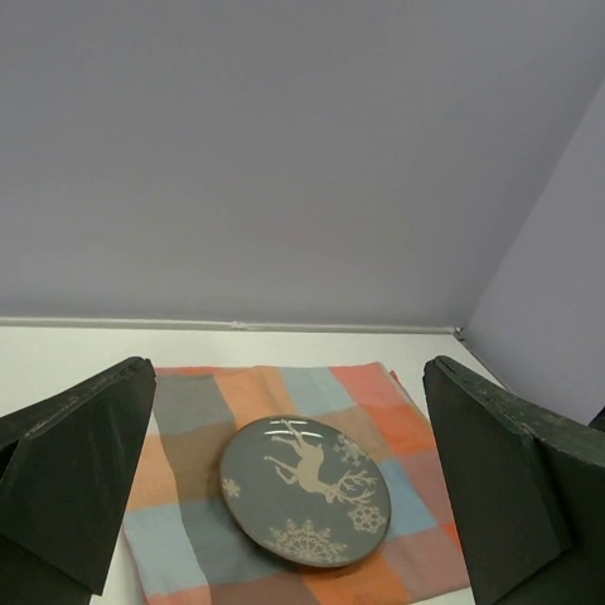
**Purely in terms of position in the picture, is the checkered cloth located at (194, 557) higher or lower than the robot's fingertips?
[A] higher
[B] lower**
[B]

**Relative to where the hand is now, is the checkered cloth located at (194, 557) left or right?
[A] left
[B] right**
[A]

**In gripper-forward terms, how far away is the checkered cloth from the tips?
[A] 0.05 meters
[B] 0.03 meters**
[B]

